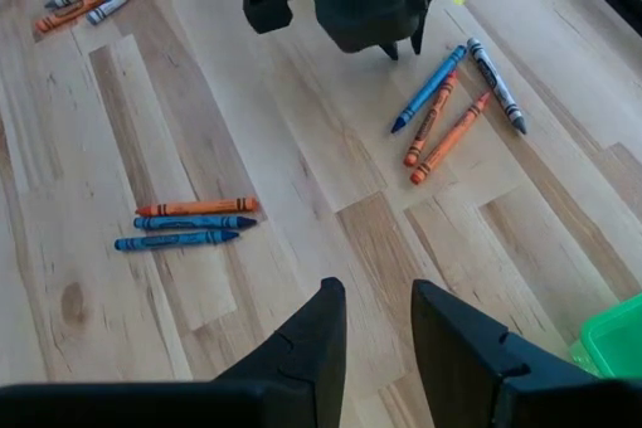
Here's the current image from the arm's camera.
**Question:** The orange crayon at (465, 123) is how far from the camera?
**Answer:** 29.8 cm.

**Question:** Up-down offset from the TCP line to the grey crayon at (492, 77), per the wrist camera?
**Answer:** Up: 5.4 cm.

**Question:** How far is the grey crayon at (492, 77) in front of your fingers, counting only the gripper's forward direction?
**Answer:** 23.2 cm.

**Question:** Is the blue crayon at (461, 49) inside 10 cm of the manipulator's finger tips?
**Answer:** No.

**Question:** Before grasping, in my camera's picture, do I need to go up or down to point straight at the orange crayon at (465, 123)?
**Answer:** Up.

**Question:** How far apart sideways are the gripper tips and the grey crayon at (492, 77), and in what direction?
**Answer:** Right: 10.1 cm.

**Question:** Operator check: the orange crayon at (465, 123) left or right of TCP?
**Answer:** Right.

